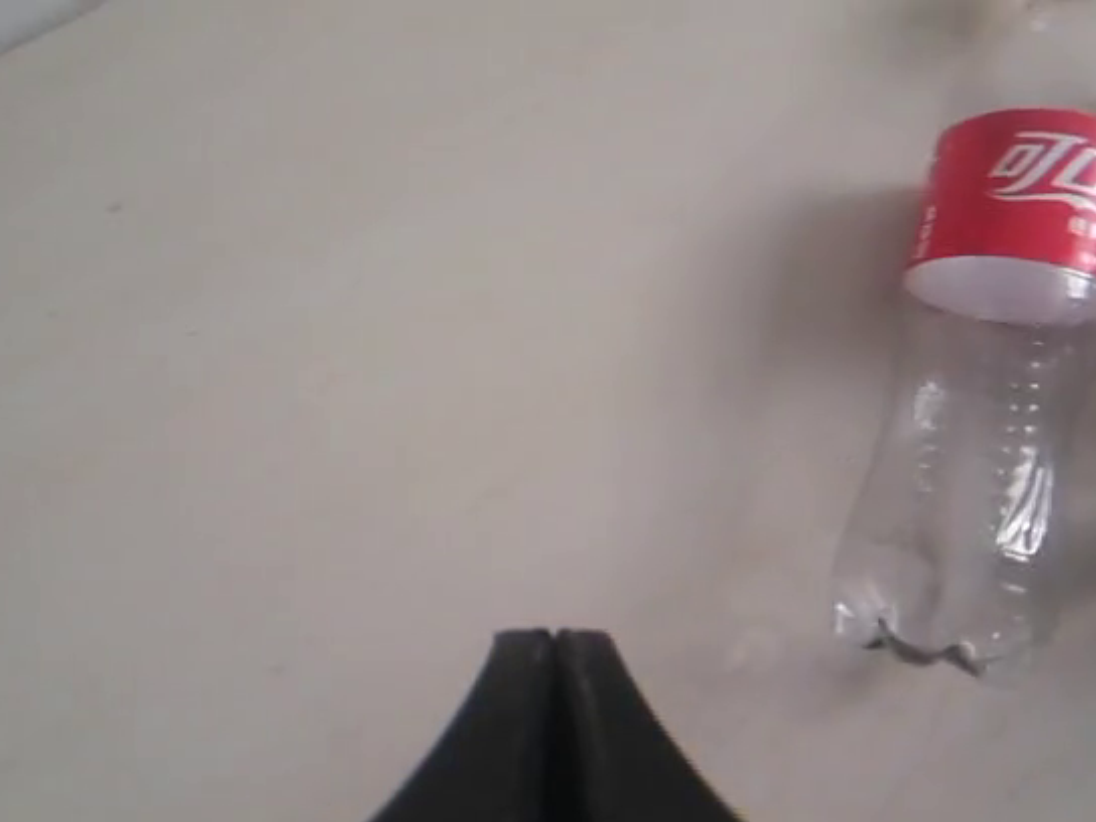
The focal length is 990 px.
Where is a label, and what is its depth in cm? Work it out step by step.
Location: (1032, 182)
Edge pixels: (1025, 259), (1043, 109)
Span in pixels = sqrt((1043 - 1025)**2 + (259 - 109)**2) = 151 px
Actual span ~ 4.5 cm
Distance = focal length * actual span / span in pixels = 990 * 4.5 / 151 = 29.5 cm
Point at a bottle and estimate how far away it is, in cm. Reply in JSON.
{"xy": [947, 569], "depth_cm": 28.6}
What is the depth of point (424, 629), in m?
0.324
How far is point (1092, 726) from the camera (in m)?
0.324
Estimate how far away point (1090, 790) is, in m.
0.322
